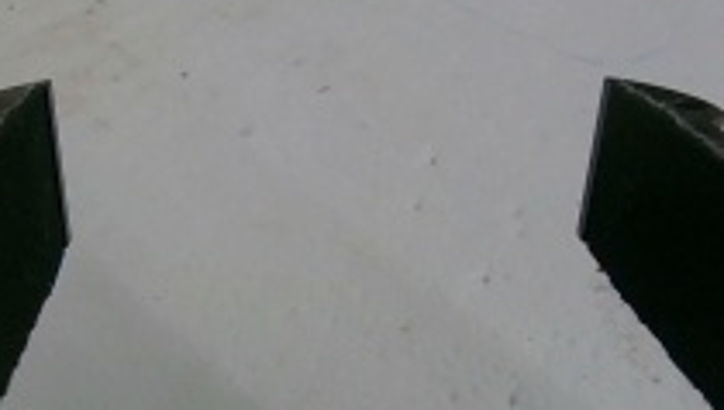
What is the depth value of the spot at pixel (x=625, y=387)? 188 mm.
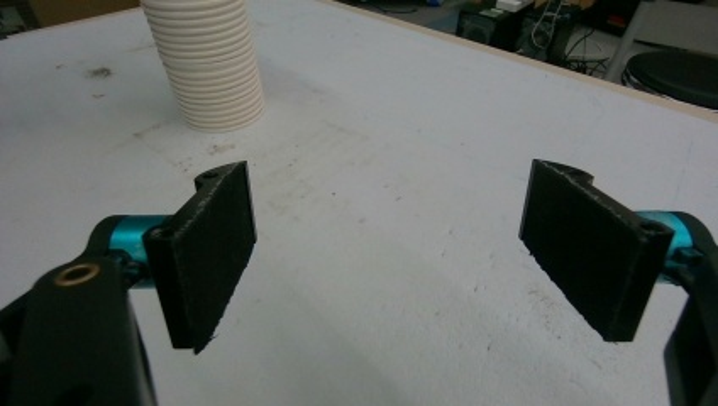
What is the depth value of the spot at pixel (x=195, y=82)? 281 mm.
